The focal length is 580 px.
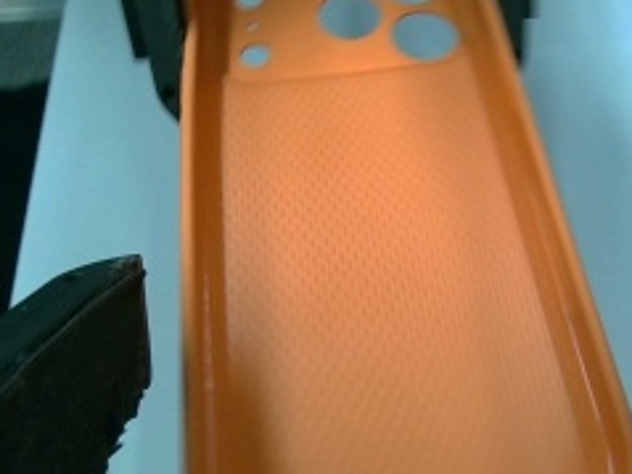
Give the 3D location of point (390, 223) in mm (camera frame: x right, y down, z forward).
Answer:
(19, -3, 141)

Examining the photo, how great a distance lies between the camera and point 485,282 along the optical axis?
132 mm

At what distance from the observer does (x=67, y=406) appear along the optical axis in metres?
0.07

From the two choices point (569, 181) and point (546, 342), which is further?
point (569, 181)

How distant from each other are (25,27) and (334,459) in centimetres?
117.1

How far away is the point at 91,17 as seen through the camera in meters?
0.28

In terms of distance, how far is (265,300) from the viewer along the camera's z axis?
13.5 centimetres

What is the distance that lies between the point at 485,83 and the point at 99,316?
0.382 feet

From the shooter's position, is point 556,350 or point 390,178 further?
point 390,178

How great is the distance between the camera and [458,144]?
146 millimetres

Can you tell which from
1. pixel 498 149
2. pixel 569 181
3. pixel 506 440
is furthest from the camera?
pixel 569 181

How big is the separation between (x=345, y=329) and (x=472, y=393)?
3.1cm

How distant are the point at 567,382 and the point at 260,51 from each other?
0.12 metres

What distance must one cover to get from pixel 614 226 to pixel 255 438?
17.2 centimetres

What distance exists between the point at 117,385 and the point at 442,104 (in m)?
0.11

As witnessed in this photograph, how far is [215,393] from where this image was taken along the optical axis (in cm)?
11.5

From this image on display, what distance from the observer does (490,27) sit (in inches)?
5.85

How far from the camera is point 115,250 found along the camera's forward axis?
228mm

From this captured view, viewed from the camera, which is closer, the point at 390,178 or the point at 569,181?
the point at 390,178

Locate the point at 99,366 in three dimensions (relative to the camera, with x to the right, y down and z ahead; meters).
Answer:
(-0.027, 0.016, 0.075)

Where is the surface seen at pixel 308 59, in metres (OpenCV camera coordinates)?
(-0.002, -0.048, 0.157)

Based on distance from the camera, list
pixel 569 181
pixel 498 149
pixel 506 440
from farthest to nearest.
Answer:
pixel 569 181
pixel 498 149
pixel 506 440

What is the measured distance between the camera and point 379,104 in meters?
0.15
